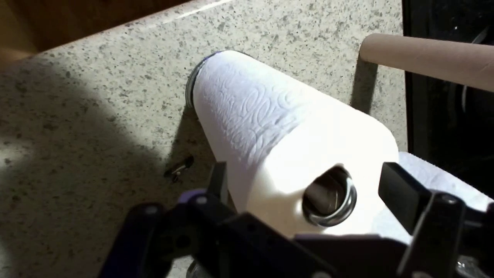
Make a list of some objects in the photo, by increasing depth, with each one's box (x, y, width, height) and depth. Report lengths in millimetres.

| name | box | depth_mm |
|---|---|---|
| brown cardboard tube | [359, 34, 135, 58] | 322 |
| small black metal clip | [163, 155, 31, 28] | 474 |
| black stove | [403, 0, 91, 197] | 581 |

